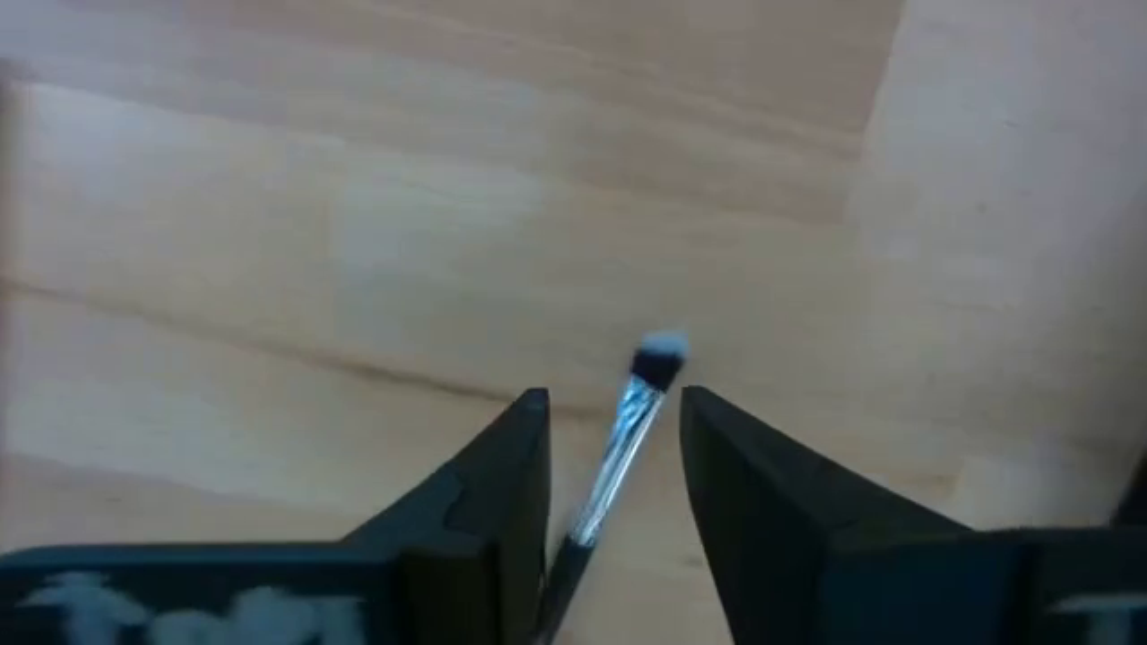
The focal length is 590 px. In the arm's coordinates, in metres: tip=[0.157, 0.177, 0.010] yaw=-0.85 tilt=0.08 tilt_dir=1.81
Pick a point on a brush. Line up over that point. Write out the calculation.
Brush: at (631, 430)
Spot straight below the gripper: (624, 355)
Offset right in the picture ≈ 0.003 m
Offset up in the picture ≈ -0.020 m
Picture right, in the arm's axes = (cos(yaw), sin(yaw)) = (cos(-0.85), sin(-0.85)) = (0.660, -0.751)
Picture up, in the arm's axes = (-sin(yaw), cos(yaw)) = (0.751, 0.660)
Move = offset right × picture right + offset up × picture up = 0.003 × (0.660, -0.751) + (-0.020) × (0.751, 0.660) = (-0.013, -0.015) m
Target = tip + move = (0.157, 0.177) + (-0.013, -0.015) = (0.144, 0.162) m
Length of the move = √((-0.013)² + (-0.015)²) = 0.01985 m
Lined up to begin with (within 0.02 m)? 0.01985 < 0.02, so yes
